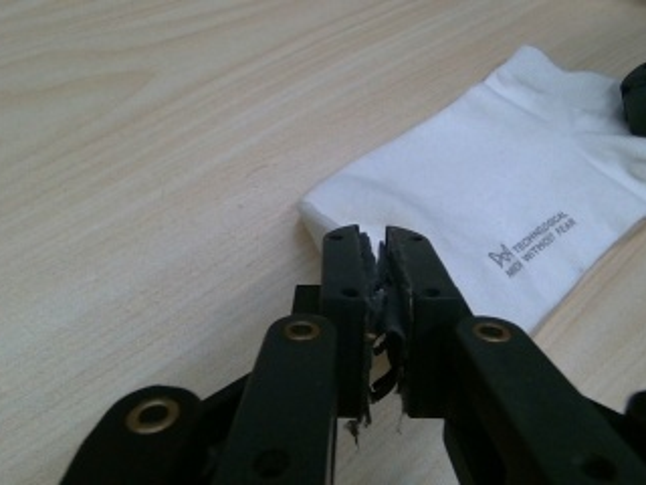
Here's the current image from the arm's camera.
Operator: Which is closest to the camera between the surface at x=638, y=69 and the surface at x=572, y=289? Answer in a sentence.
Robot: The surface at x=572, y=289 is closer to the camera.
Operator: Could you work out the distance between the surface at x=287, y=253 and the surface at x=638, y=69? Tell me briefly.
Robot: roughly 7 inches
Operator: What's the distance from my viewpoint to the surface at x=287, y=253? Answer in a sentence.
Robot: The surface at x=287, y=253 sits about 6 inches away.
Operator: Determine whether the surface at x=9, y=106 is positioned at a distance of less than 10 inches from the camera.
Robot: Yes
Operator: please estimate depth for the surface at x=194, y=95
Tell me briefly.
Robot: Close to 7 inches.
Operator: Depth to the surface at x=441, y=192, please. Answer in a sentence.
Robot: I'd estimate 6 inches.
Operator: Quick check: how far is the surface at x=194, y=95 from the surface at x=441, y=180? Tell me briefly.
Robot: Straight line: 4 inches.
